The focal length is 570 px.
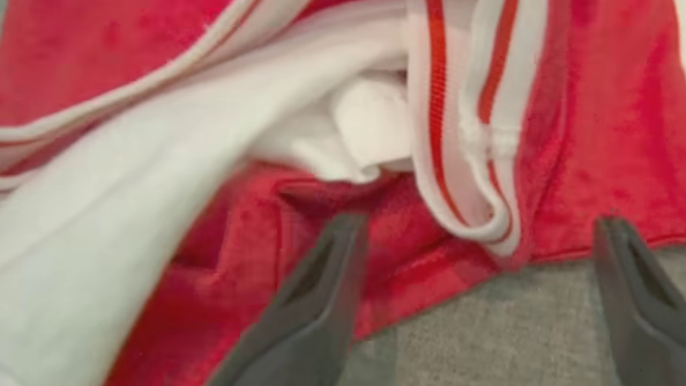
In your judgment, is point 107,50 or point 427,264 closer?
point 427,264

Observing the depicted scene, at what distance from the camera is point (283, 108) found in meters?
0.100

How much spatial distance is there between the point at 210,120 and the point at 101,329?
38 millimetres

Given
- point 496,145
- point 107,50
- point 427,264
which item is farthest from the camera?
point 107,50

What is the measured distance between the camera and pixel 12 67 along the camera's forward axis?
0.489ft

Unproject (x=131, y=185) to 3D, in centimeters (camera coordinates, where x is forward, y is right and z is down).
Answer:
(9.8, -3.3, -0.1)

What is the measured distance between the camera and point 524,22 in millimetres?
88

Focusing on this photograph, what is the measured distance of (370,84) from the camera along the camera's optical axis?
0.331ft

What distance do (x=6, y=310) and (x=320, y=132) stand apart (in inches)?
2.28

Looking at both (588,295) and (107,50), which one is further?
(107,50)

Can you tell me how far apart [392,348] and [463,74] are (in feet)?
0.182

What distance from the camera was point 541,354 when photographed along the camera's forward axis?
0.333ft

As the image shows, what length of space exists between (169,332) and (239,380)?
4.7 cm

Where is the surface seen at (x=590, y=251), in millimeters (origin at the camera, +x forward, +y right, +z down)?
(104, 49, 11)

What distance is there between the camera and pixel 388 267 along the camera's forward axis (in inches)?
4.44

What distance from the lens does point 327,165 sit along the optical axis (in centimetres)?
10.1

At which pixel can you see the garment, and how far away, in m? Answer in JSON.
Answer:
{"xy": [184, 14], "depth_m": 0.127}

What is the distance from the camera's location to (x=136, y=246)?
0.099 metres
